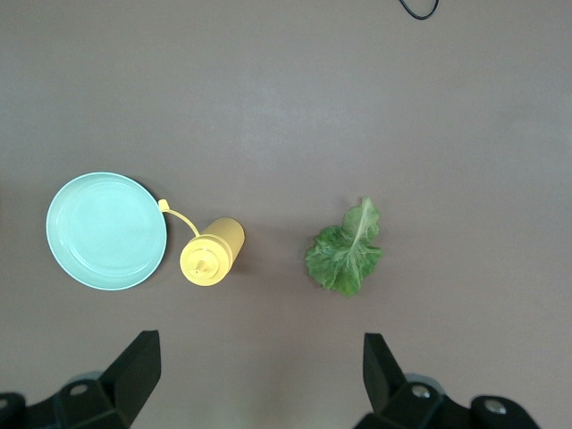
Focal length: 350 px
**Question:** If I want to set a napkin beside the leaf at [342, 256] on the side facing the yellow plastic squeeze bottle at [209, 255], which side of the leaf at [342, 256] is that in the image, left or right?
A) right B) left
**Answer:** B

**Question:** Does moving the leaf at [342, 256] a short way to the left in the image take it farther from the yellow plastic squeeze bottle at [209, 255]?
A) no B) yes
**Answer:** A

